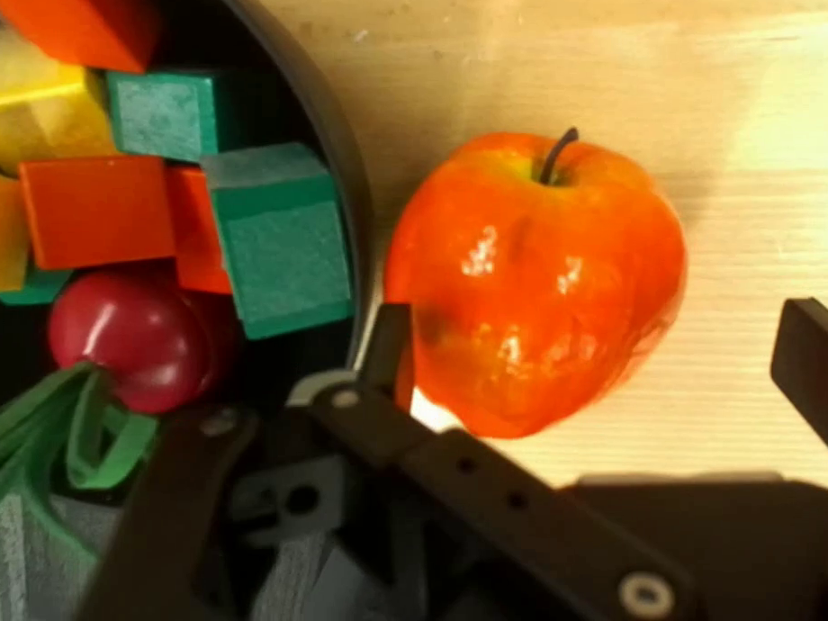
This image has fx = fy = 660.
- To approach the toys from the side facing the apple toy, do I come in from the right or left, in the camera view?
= right
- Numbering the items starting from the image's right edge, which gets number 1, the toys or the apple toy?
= the apple toy
